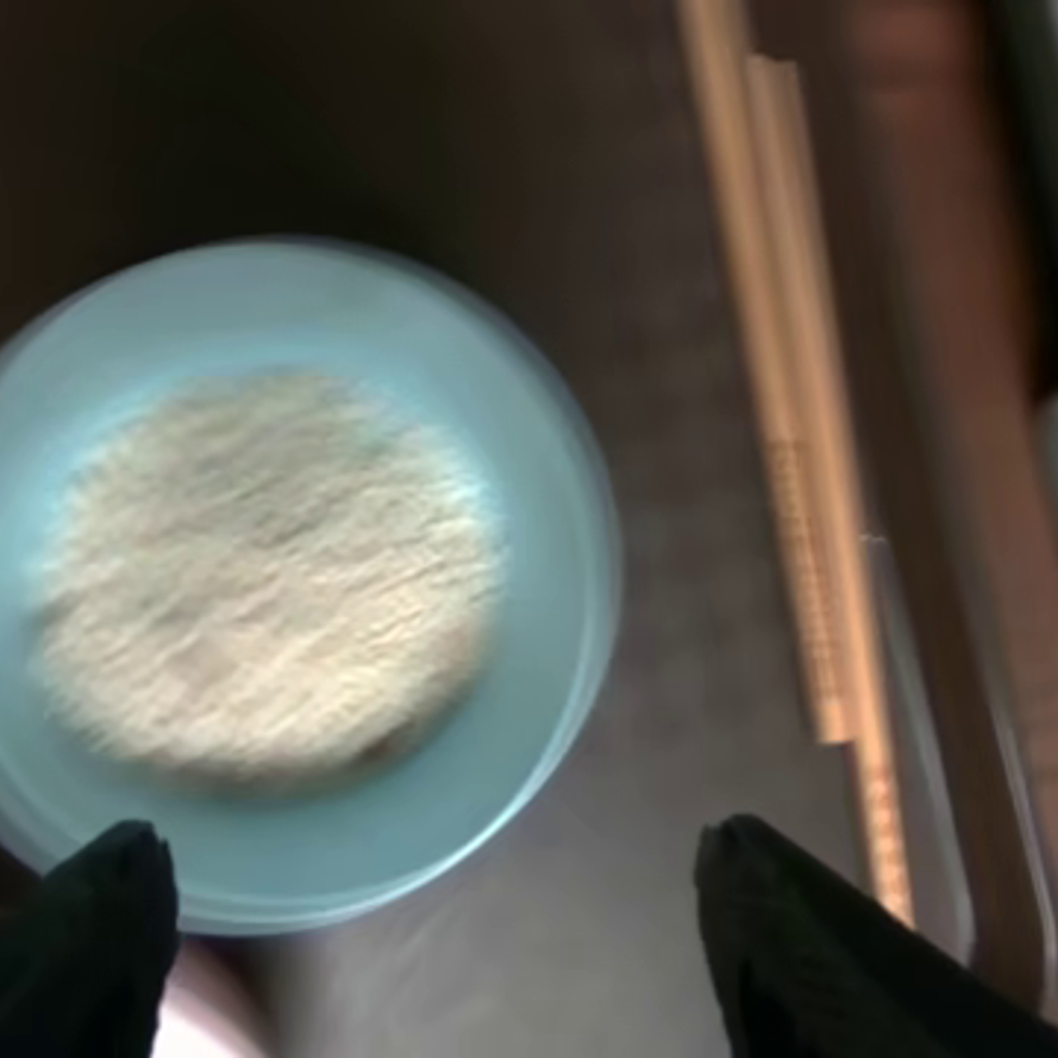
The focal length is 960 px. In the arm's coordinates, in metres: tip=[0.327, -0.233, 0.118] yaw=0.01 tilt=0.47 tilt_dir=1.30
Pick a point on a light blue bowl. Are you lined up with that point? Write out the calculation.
Light blue bowl: at (248, 307)
Where the gripper would land: (350, 687)
Gap right in the picture ≈ -0.022 m
Gap up in the picture ≈ 0.076 m
Picture right, in the arm's axes = (cos(yaw), sin(yaw)) = (cos(0.01), sin(0.01)) = (1.000, 0.010)
Picture up, in the arm's axes = (-sin(yaw), cos(yaw)) = (-0.010, 1.000)
Move = gap right × picture right + gap up × picture up = -0.022 × (1.000, 0.010) + 0.076 × (-0.010, 1.000) = (-0.023, 0.076) m
Goal = tip + move = (0.327, -0.233) + (-0.023, 0.076) = (0.304, -0.157) m
Distance to move = √((-0.023)² + 0.076²) = 0.079 m
Lined up (within 0.02 m)? 0.079 ≥ 0.02, so no
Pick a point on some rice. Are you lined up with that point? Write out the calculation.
Rice: at (274, 583)
Where the gripper would land: (350, 687)
Gap right in the picture ≈ -0.017 m
Gap up in the picture ≈ 0.021 m
Picture right, in the arm's axes = (cos(yaw), sin(yaw)) = (cos(0.01), sin(0.01)) = (1.000, 0.010)
Picture up, in the arm's axes = (-sin(yaw), cos(yaw)) = (-0.010, 1.000)
Move = gap right × picture right + gap up × picture up = -0.017 × (1.000, 0.010) + 0.021 × (-0.010, 1.000) = (-0.017, 0.021) m
Goal = tip + move = (0.327, -0.233) + (-0.017, 0.021) = (0.310, -0.212) m
Distance to move = √((-0.017)² + 0.021²) = 0.027 m
Lined up (within 0.02 m)? 0.027 ≥ 0.02, so no
